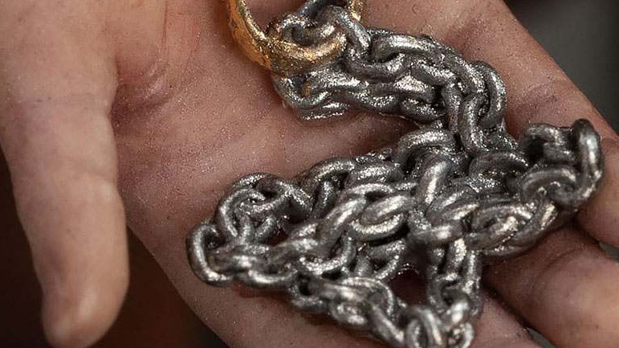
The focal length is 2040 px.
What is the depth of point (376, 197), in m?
0.09
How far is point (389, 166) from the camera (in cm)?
8.7
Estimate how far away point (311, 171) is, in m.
0.09
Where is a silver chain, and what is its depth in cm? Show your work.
Location: (397, 191)
Endpoints: (192, 268), (585, 121)
Span in the image = sqrt((585 - 192)**2 + (268 - 121)**2) = 420 px
True span ~ 1.8 cm
Depth = focal length * true span / span in the image = 2040 * 1.8 / 420 = 8.7 cm
